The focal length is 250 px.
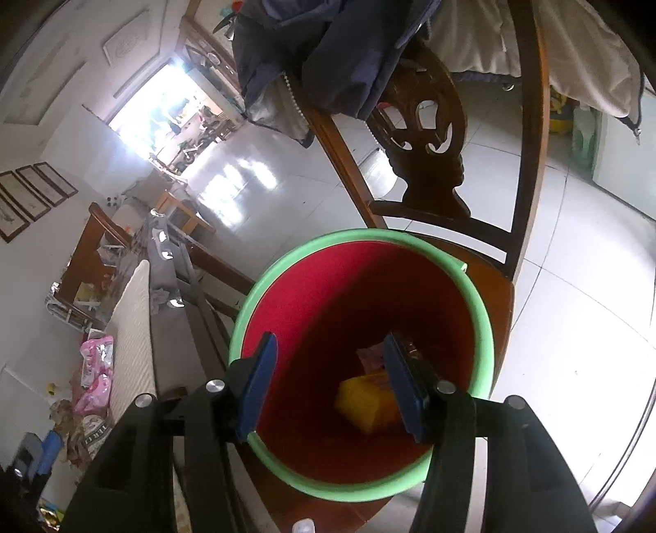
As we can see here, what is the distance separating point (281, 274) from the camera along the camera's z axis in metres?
0.28

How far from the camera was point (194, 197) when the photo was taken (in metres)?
2.82

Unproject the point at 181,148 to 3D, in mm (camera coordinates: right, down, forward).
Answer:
(-2950, -2557, 3945)

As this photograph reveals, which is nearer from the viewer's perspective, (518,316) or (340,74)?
(340,74)

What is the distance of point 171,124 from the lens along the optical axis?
3555mm

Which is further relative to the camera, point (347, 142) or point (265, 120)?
point (347, 142)

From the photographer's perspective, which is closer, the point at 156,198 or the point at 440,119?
the point at 440,119

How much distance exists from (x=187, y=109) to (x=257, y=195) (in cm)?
375.1

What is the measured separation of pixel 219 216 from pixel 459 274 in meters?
2.37

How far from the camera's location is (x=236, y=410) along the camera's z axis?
0.07 metres

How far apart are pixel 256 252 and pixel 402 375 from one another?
1573mm

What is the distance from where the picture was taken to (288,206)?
1625mm

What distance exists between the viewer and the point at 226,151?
134.22 inches

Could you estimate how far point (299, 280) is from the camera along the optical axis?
0.956 ft

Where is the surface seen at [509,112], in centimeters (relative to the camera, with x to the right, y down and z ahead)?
(116.7, -106.0, 104.5)

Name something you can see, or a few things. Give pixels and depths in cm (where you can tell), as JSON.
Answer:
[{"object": "yellow wrapper", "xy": [361, 404]}, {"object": "wooden chair", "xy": [502, 295], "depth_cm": 37.1}]

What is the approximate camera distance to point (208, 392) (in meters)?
0.07

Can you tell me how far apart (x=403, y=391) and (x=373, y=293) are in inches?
9.50
